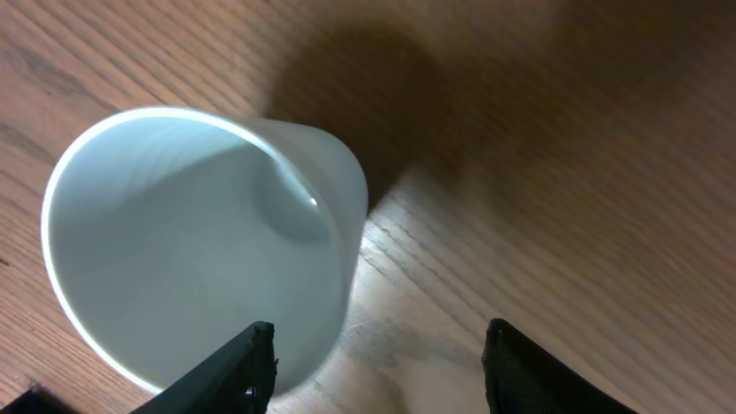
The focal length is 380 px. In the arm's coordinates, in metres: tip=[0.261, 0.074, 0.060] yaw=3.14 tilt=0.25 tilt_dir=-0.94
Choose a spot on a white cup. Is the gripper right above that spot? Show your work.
White cup: at (202, 213)
Where the gripper would land: (393, 242)
Gap right in the picture ≈ -0.070 m
Gap up in the picture ≈ 0.019 m
Picture right, in the arm's axes = (cos(yaw), sin(yaw)) = (cos(3.14), sin(3.14)) = (-1.000, 0.002)
Picture up, in the arm's axes = (-sin(yaw), cos(yaw)) = (-0.002, -1.000)
Move = gap right * picture right + gap up * picture up = -0.070 * (-1.000, 0.002) + 0.019 * (-0.002, -1.000) = (0.070, -0.019) m
New position = tip + move = (0.261, 0.074) + (0.070, -0.019) = (0.331, 0.055) m
Length of the move = sqrt(0.070^2 + (-0.019)^2) = 0.073 m
Lined up (within 0.02 m)? 0.073 >= 0.02, so no
